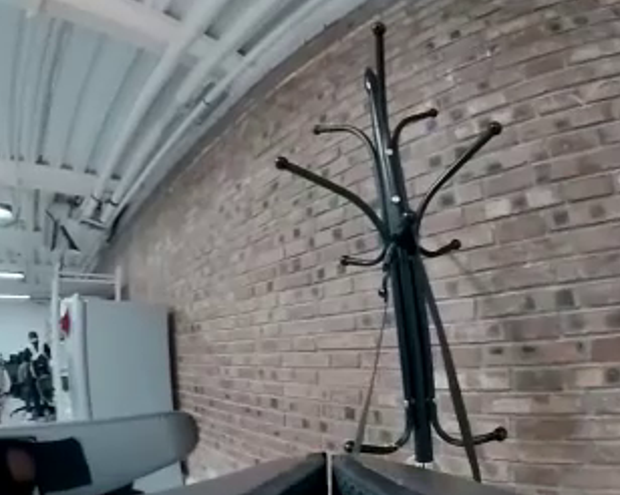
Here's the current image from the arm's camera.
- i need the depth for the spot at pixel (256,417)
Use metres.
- roughly 1.151 metres
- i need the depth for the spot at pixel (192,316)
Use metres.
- roughly 1.660 metres
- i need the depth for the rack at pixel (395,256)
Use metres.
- roughly 0.475 metres
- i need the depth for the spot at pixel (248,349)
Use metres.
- roughly 1.245 metres
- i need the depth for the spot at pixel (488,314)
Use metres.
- roughly 0.639 metres
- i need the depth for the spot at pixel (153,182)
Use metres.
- roughly 2.525 metres
